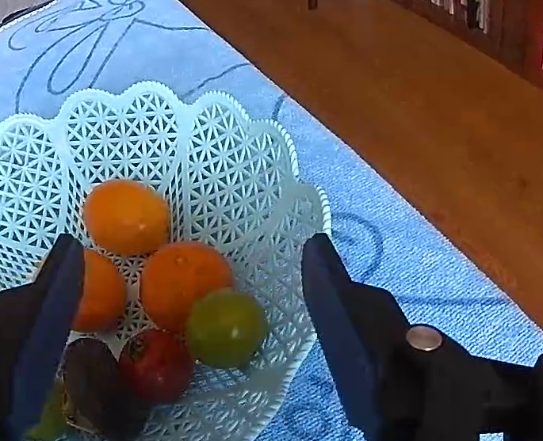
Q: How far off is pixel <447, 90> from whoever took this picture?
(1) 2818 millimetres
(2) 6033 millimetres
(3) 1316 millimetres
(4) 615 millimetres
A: (3)
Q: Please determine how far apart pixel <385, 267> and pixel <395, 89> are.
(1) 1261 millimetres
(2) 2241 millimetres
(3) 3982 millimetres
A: (1)
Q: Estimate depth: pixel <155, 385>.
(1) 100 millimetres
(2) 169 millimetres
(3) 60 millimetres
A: (2)
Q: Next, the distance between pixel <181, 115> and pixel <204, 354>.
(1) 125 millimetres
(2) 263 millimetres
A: (1)
